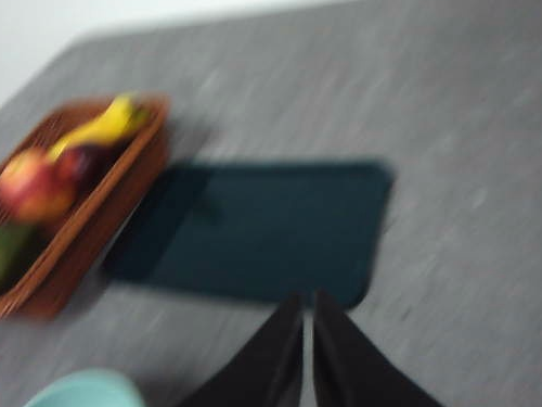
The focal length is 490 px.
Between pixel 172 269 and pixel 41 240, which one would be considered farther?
pixel 41 240

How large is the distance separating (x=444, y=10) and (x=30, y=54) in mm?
876

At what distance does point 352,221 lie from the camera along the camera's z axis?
413mm

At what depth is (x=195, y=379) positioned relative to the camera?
37.7cm

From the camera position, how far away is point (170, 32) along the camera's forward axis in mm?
832

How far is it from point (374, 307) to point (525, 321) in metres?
0.10

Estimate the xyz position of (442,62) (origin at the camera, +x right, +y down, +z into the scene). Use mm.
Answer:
(185, -152, 513)

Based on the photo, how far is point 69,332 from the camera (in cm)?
45.8

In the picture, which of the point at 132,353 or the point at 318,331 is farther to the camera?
the point at 132,353

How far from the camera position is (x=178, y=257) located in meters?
0.46

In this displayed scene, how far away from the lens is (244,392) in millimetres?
79

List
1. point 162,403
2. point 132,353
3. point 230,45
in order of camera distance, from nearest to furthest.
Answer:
point 162,403 < point 132,353 < point 230,45

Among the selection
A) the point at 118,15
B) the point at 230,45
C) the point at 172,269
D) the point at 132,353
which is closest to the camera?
the point at 132,353

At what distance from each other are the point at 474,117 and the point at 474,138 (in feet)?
0.09

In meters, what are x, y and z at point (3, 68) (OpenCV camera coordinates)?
(-0.601, -0.305, 1.145)

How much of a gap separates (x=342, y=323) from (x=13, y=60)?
3.969 feet

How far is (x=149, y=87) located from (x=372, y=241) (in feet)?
1.52

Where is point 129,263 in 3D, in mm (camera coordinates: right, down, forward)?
(-135, 57, 482)

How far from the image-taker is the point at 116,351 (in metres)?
0.42

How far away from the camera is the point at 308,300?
38.0cm

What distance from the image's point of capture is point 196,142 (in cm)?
58.2

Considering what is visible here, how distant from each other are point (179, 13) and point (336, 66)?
386 millimetres

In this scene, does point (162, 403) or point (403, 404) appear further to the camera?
point (162, 403)
